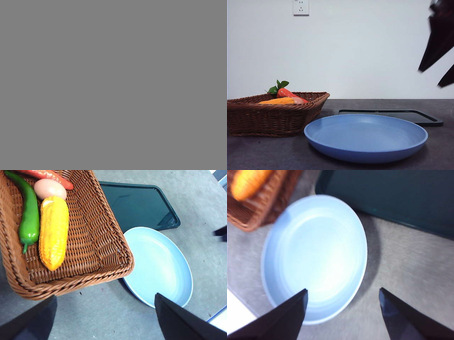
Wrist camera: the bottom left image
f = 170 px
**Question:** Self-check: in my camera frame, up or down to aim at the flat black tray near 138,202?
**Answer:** In image space, the end effector points at the flat black tray near 138,202 after moving up.

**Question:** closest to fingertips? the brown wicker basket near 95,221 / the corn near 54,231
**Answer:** If you compare the brown wicker basket near 95,221 and the corn near 54,231, the one nearest the gripper jaws is the corn.

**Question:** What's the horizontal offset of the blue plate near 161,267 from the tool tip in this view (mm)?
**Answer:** The left/right displacement of the blue plate near 161,267 relative to the tool tip is 132 mm right.

